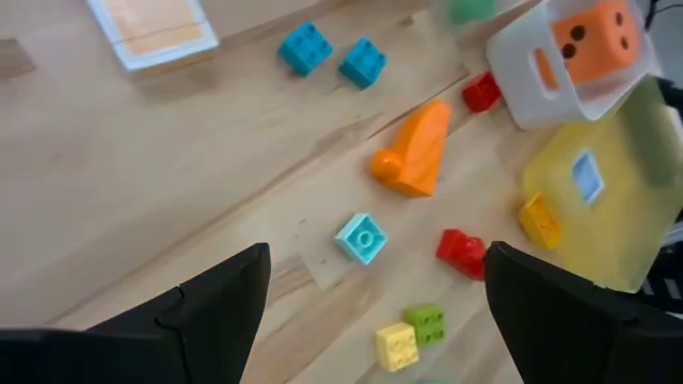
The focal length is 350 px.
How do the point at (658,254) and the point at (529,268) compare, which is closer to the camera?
the point at (529,268)

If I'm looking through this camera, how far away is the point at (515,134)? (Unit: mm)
427 millimetres

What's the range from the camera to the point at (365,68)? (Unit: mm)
311 millimetres

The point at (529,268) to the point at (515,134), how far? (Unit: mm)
394 millimetres

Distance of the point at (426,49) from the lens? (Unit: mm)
373 millimetres

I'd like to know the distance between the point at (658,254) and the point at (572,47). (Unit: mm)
455 millimetres

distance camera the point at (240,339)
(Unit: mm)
84 millimetres

